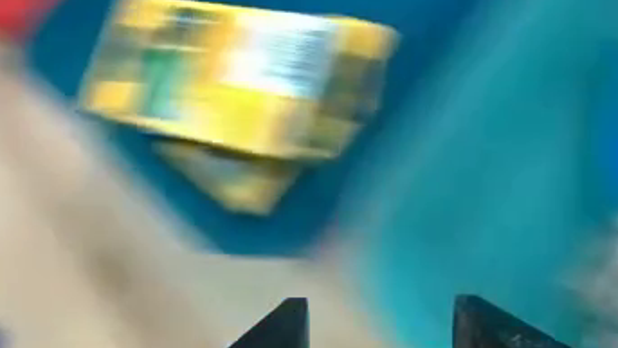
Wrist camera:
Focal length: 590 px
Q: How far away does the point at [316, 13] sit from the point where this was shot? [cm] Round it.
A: 33
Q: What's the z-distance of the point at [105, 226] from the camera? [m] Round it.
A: 0.34
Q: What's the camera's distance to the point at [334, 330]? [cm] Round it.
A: 27
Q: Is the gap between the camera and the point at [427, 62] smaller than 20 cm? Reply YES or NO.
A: NO
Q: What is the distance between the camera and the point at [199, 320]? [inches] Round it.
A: 12
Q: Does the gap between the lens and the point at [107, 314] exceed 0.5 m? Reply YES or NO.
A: NO
